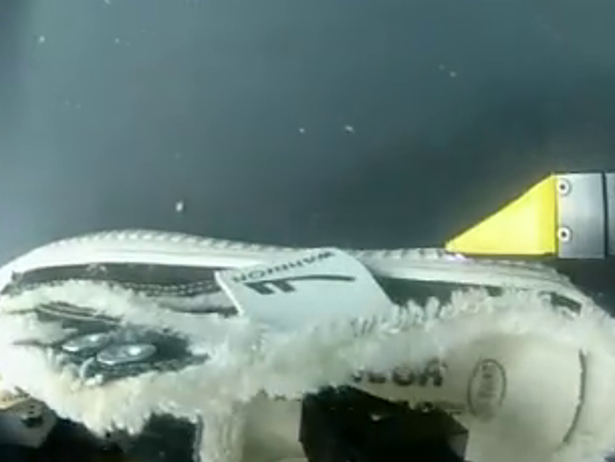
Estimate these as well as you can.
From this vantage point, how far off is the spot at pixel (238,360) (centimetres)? About 6.4 centimetres from the camera.
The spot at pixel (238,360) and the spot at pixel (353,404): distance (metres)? I get 0.041 metres.
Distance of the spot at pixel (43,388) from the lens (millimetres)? The depth is 59 millimetres.
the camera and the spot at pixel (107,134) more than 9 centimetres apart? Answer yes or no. Yes.
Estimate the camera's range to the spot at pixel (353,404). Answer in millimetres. 92 millimetres.
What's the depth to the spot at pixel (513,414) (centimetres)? Somewhere near 10.5 centimetres.
